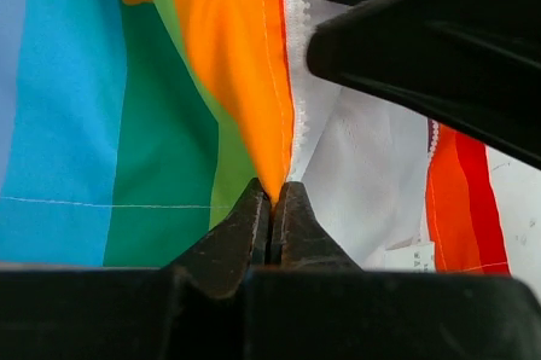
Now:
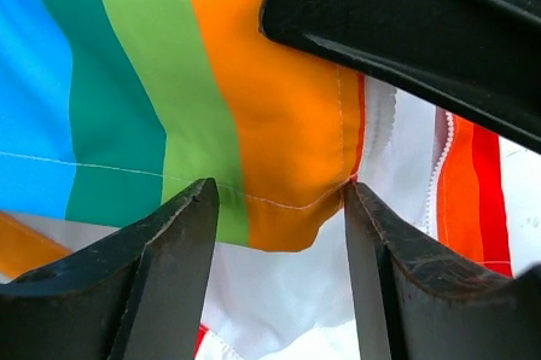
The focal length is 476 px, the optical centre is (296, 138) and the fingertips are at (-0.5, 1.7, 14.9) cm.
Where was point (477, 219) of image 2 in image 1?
[469, 222]
